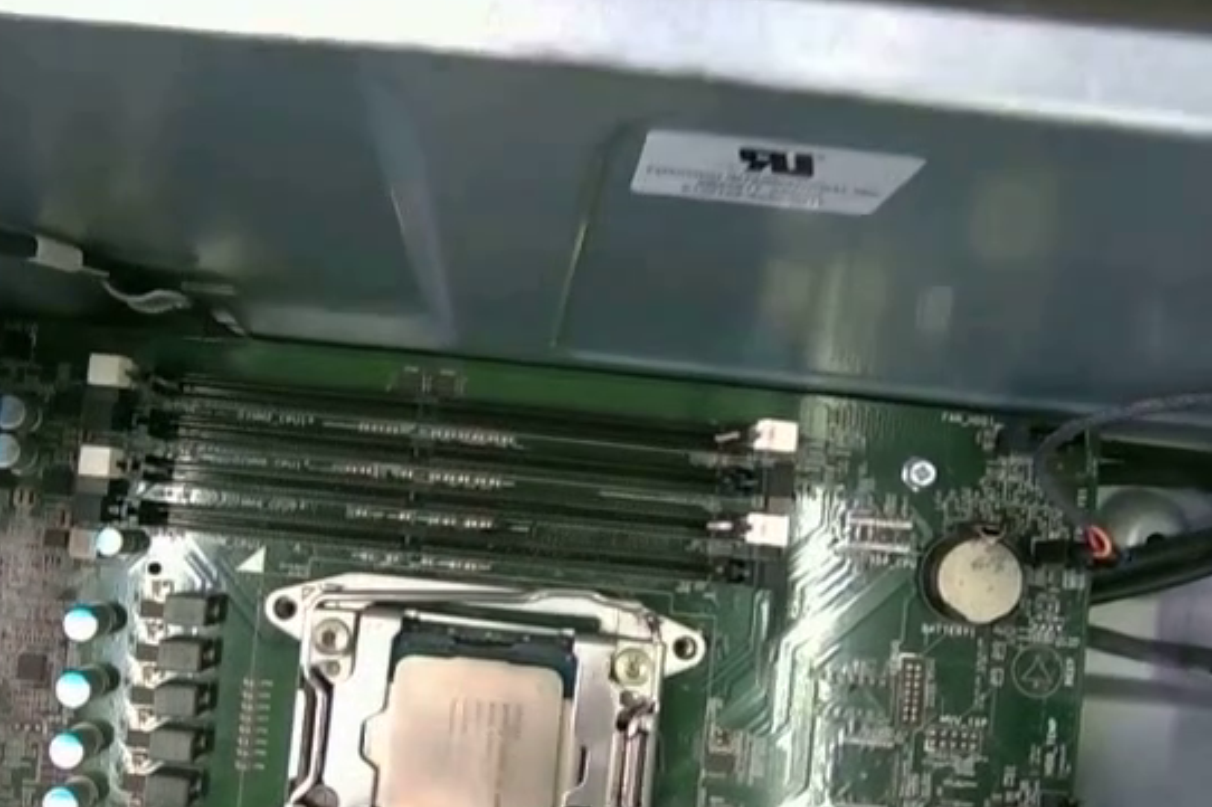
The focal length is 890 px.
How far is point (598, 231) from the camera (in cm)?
12.5
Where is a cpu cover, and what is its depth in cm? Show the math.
Location: (649, 638)
Edges: (291, 741), (651, 777)
Size in the image = √((651 − 291)² + (777 − 741)²) = 362 px
Real size ≈ 8.2 cm
Depth = focal length × real size ÷ size in the image = 890 × 8.2 ÷ 362 = 20.2 cm
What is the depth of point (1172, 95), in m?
0.06
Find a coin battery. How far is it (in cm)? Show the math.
Location: (973, 575)
Edges: (938, 539), (1012, 614)
Size in the image = √((1012 − 938)² + (614 − 539)²) = 105 px
Real size ≈ 2.4 cm
Depth = focal length × real size ÷ size in the image = 890 × 2.4 ÷ 105 = 20.3 cm
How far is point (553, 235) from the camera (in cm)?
12.9
